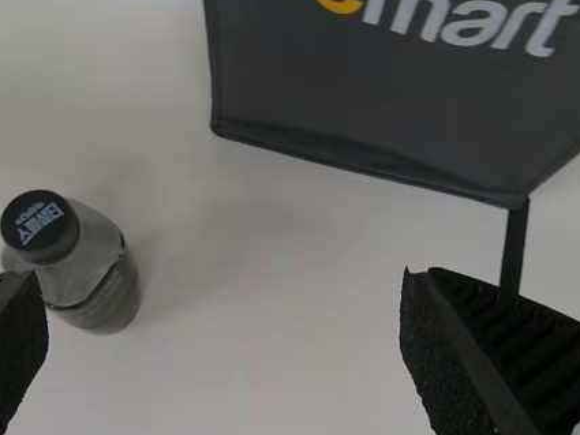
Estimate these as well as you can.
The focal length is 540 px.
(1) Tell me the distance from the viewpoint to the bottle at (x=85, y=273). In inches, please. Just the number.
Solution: 12.3
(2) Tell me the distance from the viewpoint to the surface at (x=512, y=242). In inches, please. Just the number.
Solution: 19.3
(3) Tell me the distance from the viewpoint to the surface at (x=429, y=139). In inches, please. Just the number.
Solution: 17.2
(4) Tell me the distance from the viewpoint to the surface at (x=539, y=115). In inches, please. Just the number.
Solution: 15.2
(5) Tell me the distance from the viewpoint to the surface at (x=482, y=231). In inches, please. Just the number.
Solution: 19.4
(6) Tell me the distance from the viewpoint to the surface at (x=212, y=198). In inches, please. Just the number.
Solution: 18.9
